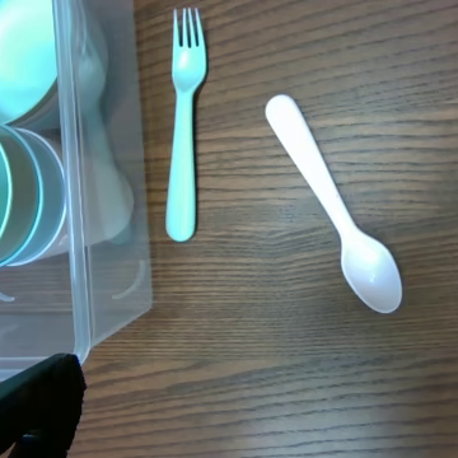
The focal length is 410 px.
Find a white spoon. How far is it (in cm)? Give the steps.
Position in the image: (368, 262)
Endpoints: (282, 94), (390, 310)
Size in the image = √((390 - 282)² + (310 - 94)²) = 241 px
True size ≈ 15.8 cm
Depth = focal length × true size / size in the image = 410 × 15.8 / 241 = 26.9 cm
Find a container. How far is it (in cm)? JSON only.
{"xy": [48, 305], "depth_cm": 32.7}
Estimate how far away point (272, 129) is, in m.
0.28
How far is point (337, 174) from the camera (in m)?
0.28
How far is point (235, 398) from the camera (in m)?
0.30
